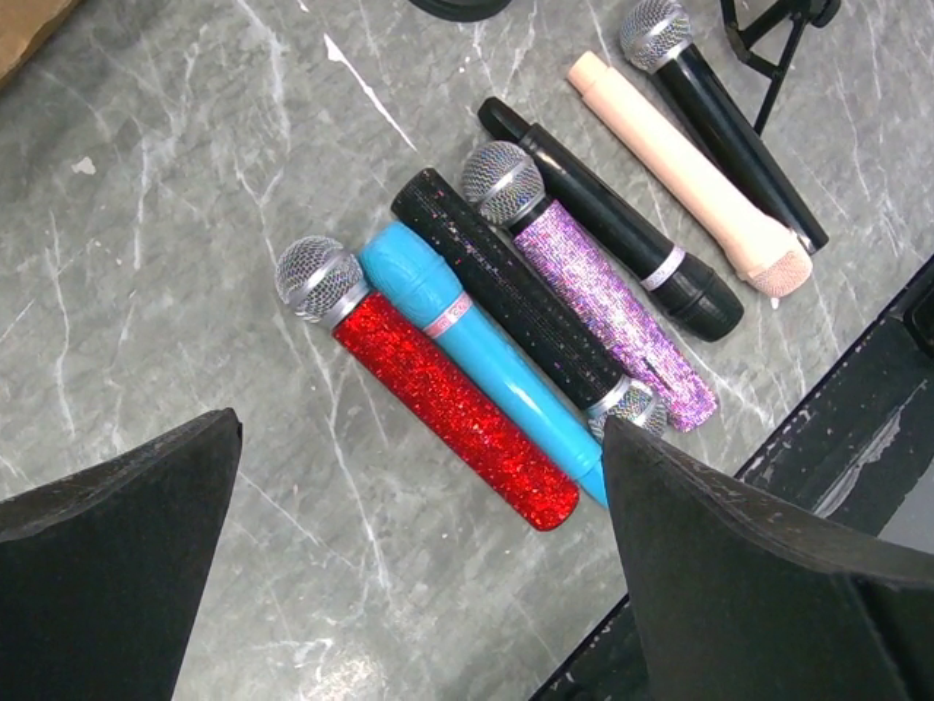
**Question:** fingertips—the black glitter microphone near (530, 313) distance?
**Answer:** 268 mm

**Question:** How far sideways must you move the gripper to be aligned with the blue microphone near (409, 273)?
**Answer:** left by 17 mm

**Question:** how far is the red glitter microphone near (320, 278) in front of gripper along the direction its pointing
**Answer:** 178 mm

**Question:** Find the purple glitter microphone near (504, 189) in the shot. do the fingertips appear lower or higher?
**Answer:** lower

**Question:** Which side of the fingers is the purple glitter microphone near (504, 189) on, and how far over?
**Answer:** right by 42 mm

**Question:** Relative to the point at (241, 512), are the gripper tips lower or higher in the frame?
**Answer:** higher

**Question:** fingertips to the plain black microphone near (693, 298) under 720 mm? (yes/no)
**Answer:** yes

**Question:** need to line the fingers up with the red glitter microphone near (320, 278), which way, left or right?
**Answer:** left

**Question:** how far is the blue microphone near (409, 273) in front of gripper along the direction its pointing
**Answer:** 197 mm

